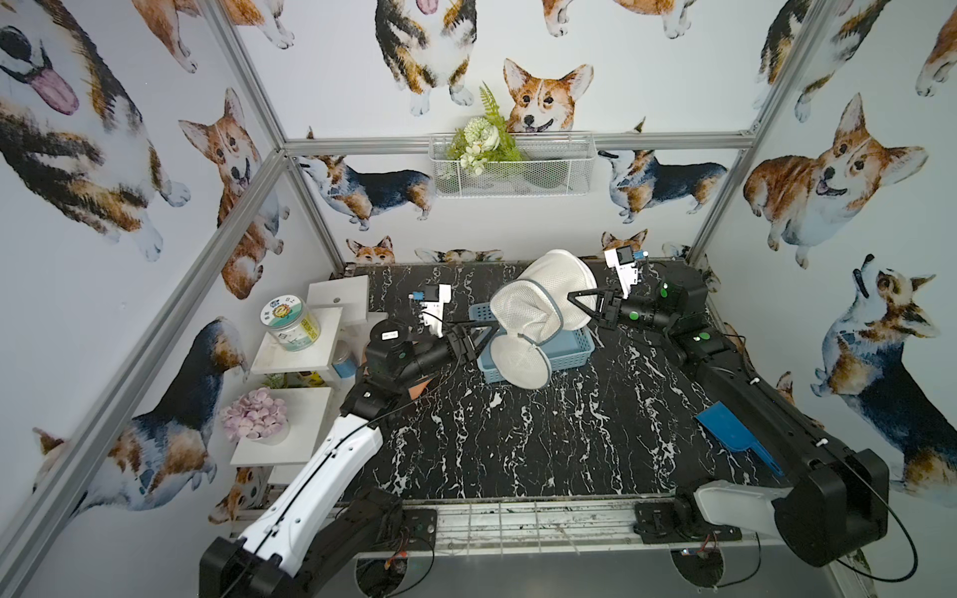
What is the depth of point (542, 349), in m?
0.78
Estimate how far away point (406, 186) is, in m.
1.05
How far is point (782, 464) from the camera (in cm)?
45.8
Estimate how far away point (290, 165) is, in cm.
95.3
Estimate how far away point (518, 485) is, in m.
0.81
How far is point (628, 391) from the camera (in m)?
0.95
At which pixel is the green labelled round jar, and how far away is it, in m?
(291, 324), 0.706 m
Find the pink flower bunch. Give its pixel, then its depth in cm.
(256, 414), 64.2 cm
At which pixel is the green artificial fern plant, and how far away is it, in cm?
(485, 139), 78.9 cm
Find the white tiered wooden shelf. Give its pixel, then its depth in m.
(314, 381), 0.927 m
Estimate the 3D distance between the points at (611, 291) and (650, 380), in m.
0.43
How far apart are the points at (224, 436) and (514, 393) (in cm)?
59.3
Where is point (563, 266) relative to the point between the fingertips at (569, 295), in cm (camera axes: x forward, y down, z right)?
-1.8, -5.4, -1.4
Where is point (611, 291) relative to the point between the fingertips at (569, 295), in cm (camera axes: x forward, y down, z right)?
-5.5, -0.8, 6.5
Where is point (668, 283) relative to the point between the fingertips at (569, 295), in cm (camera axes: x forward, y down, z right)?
-13.0, -1.9, 13.2
